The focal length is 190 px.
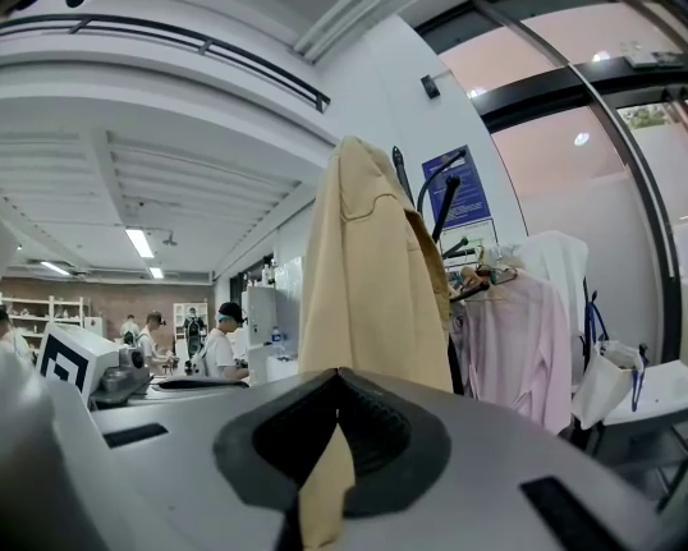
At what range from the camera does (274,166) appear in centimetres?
125.4

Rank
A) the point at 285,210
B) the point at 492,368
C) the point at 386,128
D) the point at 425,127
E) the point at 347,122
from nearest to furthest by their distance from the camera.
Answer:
1. the point at 492,368
2. the point at 425,127
3. the point at 386,128
4. the point at 347,122
5. the point at 285,210

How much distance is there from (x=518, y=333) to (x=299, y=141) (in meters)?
1.650

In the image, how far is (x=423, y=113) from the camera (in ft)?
3.397

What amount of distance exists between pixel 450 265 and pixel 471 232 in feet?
0.749

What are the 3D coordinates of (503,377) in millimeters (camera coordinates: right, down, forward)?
(669, 431, 623)

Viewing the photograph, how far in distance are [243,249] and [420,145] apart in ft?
10.195

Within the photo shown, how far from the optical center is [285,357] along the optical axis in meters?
1.253

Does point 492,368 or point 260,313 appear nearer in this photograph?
point 492,368

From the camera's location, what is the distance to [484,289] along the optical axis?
33.5 cm

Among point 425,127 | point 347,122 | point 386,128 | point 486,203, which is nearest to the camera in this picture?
point 486,203

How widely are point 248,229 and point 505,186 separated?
316.0 centimetres

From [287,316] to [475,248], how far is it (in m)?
1.174

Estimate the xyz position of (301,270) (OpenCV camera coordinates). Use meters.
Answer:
(-0.258, -0.030, 1.147)

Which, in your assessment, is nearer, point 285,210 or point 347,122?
point 347,122

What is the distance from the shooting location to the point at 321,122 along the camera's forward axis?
48.33 inches

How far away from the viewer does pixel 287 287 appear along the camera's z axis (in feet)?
4.254

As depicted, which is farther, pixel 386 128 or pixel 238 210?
pixel 238 210

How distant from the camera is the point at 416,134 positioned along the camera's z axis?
1.089 metres

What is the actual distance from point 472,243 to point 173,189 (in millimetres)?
2609

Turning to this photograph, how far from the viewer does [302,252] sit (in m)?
1.978

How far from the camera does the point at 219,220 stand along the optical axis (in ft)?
7.873

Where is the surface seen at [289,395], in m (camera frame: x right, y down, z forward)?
(-0.023, 0.052, 0.074)
